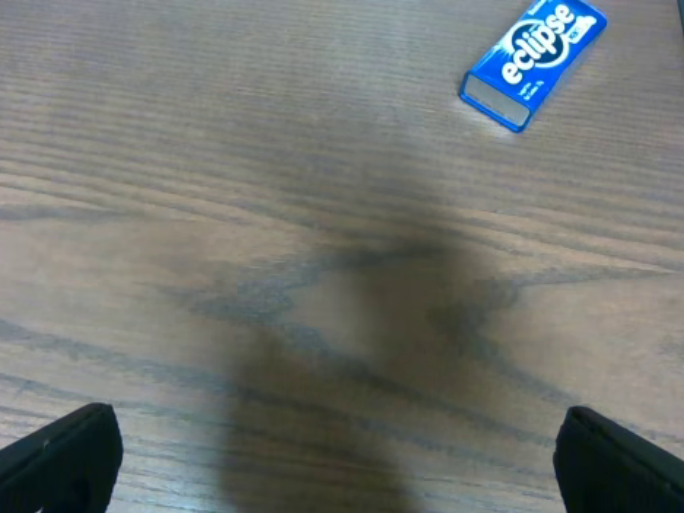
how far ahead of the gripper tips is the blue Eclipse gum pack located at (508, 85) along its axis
170 millimetres
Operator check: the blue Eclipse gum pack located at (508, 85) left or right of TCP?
right
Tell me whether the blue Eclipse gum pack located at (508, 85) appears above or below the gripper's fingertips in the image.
above
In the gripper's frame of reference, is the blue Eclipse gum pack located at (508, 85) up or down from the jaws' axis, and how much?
up by 50 millimetres
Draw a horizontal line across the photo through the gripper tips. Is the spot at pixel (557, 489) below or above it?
below
